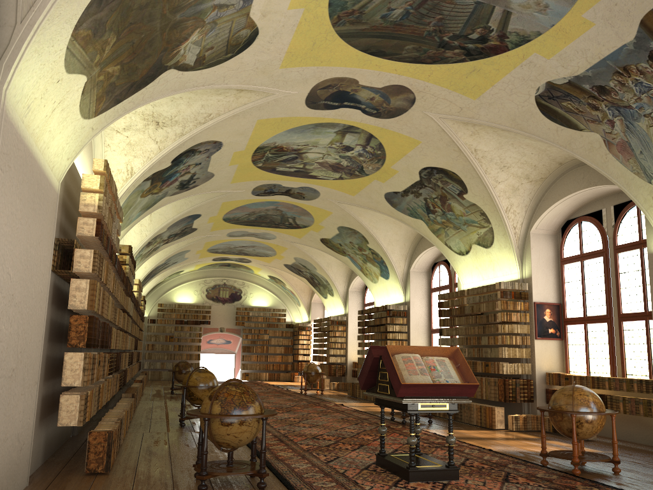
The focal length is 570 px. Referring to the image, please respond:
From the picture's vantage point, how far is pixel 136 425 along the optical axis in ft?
45.1

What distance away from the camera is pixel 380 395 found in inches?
354

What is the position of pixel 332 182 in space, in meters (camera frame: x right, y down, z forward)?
(0.20, -2.44, 18.62)

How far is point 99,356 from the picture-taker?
32.5 feet

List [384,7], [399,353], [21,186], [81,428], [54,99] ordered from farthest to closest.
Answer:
[81,428] → [384,7] → [399,353] → [54,99] → [21,186]

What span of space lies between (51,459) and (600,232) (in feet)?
42.7

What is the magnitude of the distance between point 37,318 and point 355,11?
674 centimetres

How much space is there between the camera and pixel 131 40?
24.0ft

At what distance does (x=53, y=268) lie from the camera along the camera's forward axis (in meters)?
8.61

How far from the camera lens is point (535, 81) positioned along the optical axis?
426 inches

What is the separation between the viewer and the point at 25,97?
19.2ft

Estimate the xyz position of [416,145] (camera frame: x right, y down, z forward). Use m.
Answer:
(2.32, -2.88, 14.66)

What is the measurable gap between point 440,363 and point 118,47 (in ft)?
20.6

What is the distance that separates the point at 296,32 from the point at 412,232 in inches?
520

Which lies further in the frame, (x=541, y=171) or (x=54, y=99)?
(x=541, y=171)

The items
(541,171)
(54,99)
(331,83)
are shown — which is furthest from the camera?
(541,171)

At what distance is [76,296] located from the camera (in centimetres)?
852

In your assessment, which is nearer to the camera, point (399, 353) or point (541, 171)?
point (399, 353)

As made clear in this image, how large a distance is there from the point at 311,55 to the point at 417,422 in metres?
6.89

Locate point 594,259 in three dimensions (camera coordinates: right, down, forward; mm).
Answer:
(6813, 77, 14399)

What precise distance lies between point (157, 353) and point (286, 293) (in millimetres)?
9456

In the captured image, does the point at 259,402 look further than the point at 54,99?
Yes

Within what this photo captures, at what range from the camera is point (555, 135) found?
11.9m
